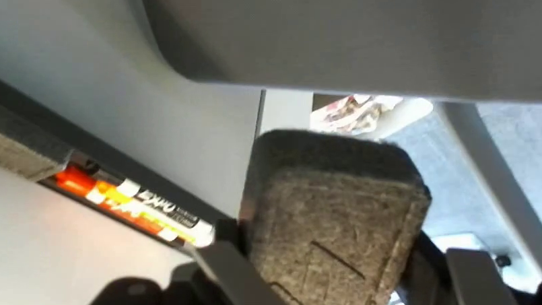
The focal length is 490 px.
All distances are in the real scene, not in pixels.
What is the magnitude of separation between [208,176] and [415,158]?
1474mm

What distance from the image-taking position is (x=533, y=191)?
1.960 metres

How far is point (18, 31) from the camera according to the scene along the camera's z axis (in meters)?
0.390

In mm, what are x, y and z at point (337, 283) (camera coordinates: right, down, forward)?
(20, 40, 152)

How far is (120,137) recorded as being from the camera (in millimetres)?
445

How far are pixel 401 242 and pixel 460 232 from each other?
238.3cm

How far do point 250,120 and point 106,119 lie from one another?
0.212 m

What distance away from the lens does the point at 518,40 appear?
0.404 m

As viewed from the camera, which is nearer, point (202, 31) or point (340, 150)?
point (340, 150)

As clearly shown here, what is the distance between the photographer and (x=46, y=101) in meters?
0.397

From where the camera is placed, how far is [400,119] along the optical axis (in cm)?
149.1

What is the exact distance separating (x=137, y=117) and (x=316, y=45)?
179 mm

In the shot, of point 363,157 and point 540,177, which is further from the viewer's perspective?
point 540,177

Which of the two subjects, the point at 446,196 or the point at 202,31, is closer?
the point at 202,31

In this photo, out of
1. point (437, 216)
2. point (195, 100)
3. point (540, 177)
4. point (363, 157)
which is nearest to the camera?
point (363, 157)

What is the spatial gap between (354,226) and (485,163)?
0.384 metres

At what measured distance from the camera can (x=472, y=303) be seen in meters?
0.112

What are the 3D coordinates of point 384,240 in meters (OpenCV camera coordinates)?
(0.033, 0.026, 0.146)

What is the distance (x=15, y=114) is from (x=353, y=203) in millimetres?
248

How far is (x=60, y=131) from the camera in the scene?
0.322 metres

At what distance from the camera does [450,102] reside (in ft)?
1.550

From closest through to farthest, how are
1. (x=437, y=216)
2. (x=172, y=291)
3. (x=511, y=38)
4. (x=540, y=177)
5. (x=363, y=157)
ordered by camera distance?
(x=172, y=291), (x=363, y=157), (x=511, y=38), (x=540, y=177), (x=437, y=216)

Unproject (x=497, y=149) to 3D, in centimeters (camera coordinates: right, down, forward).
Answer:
(21.5, -0.2, 49.6)
